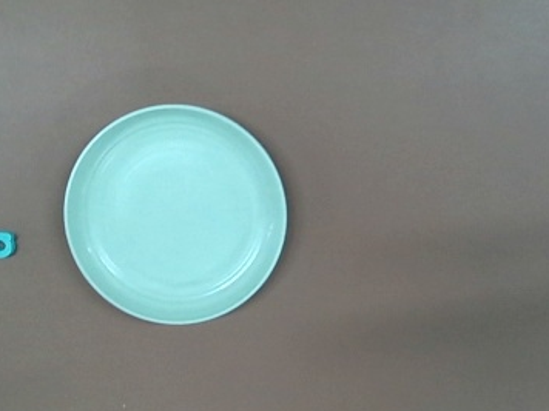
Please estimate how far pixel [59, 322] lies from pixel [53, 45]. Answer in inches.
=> 10.2 in
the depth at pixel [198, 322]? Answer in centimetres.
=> 57.3 cm
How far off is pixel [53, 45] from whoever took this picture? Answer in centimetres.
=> 53.2 cm
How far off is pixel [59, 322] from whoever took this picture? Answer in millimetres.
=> 563 mm
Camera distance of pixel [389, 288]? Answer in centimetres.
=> 58.3 cm
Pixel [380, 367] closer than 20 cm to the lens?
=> no
